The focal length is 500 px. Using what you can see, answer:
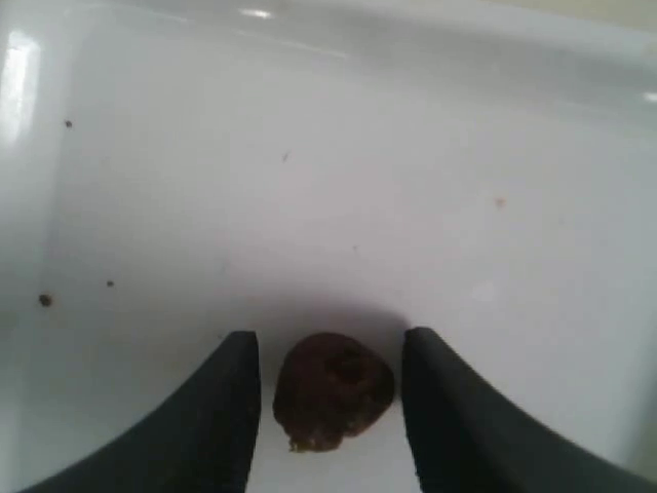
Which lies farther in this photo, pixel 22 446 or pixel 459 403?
pixel 22 446

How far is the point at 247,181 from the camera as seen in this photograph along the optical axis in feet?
0.40

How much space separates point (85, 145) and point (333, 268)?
0.224ft

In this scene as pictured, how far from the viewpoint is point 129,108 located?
125mm

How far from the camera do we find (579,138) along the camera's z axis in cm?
11.2

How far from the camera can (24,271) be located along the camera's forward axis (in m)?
0.13

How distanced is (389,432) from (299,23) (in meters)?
0.10

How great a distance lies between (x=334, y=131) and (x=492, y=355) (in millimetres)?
64

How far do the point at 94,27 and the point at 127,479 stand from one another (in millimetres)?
105

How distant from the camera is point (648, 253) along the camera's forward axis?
11.2 centimetres

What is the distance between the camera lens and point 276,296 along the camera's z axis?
124 mm

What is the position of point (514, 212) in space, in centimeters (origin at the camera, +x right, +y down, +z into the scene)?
(4.3, -0.3, 11.5)

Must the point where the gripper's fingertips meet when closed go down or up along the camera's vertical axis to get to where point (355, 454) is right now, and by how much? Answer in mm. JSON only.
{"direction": "down", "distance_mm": 22}

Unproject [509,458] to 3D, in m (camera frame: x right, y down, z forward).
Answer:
(0.024, 0.031, 0.068)

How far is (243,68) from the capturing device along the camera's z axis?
0.398 feet

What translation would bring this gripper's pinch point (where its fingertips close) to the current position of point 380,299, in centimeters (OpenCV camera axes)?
(1.1, -1.6, 0.1)

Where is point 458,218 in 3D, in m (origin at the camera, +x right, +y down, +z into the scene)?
(0.030, -0.002, 0.117)

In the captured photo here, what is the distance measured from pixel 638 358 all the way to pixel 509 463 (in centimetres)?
6.7

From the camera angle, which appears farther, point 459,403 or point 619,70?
point 619,70

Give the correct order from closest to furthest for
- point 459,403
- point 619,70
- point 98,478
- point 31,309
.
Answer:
point 98,478, point 459,403, point 619,70, point 31,309

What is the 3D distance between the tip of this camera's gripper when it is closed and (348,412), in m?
0.02

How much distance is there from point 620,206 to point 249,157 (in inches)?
3.34

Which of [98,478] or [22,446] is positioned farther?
[22,446]

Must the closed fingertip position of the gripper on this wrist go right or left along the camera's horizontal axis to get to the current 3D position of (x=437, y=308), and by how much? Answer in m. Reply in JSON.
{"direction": "right", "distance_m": 0.025}

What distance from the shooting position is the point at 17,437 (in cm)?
13.6

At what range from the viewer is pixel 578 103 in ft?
0.36

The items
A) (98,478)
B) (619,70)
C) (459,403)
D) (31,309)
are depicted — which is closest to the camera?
(98,478)
